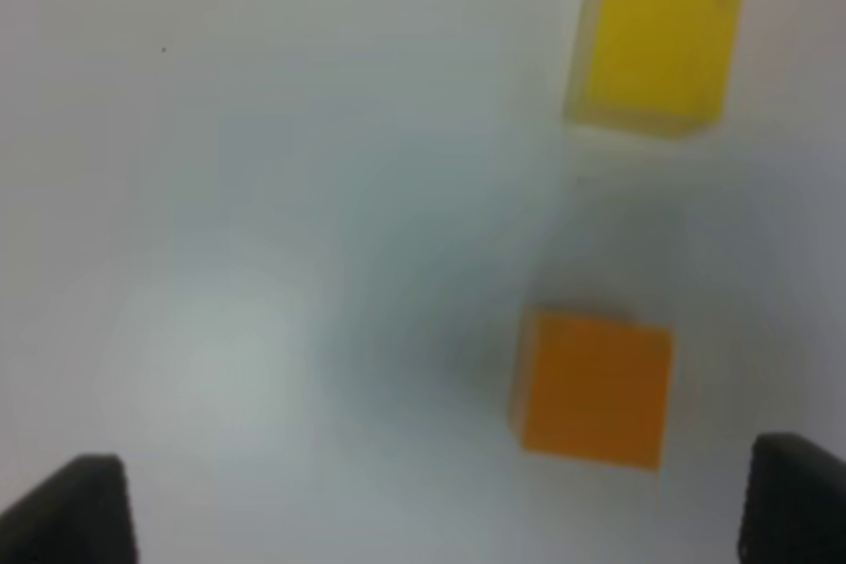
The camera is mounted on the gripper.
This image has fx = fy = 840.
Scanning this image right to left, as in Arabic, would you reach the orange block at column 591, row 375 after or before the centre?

Before

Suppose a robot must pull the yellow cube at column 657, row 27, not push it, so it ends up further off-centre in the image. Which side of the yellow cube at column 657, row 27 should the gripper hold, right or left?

Right

